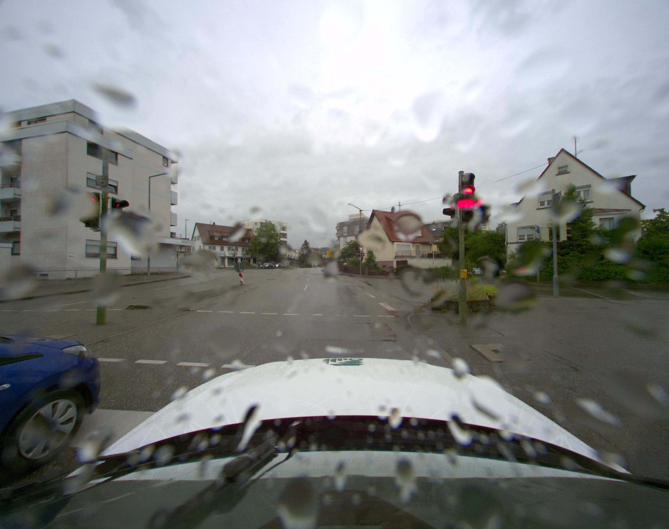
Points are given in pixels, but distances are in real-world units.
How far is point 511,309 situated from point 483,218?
10.9 feet

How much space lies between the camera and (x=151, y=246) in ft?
96.0

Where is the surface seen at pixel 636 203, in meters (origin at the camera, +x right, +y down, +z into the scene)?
(21.97, -4.35, 18.51)

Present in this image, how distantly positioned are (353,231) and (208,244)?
41157 millimetres

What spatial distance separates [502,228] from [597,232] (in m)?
11.0

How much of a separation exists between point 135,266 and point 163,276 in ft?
23.9

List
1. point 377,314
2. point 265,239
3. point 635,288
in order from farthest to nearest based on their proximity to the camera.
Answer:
point 265,239 > point 635,288 > point 377,314

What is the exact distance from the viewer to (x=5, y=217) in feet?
72.1

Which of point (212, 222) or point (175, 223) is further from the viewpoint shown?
point (212, 222)

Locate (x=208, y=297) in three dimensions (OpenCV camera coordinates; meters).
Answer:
(-5.01, 1.33, 9.64)

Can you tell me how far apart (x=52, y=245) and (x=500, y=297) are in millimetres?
31267

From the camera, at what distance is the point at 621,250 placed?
56.2ft

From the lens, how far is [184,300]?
8.98 metres

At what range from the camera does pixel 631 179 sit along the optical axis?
63.2ft

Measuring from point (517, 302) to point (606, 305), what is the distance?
2.19 metres

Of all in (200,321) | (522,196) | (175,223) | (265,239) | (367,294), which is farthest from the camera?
(265,239)

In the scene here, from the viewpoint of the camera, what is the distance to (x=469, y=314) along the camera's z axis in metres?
6.61

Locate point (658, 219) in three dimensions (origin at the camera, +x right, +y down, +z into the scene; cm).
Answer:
(3181, -429, 2495)

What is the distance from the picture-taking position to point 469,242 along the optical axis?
31.2 meters

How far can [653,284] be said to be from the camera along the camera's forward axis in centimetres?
1608

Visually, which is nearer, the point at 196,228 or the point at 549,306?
the point at 549,306

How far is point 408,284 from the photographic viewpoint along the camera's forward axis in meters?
17.8
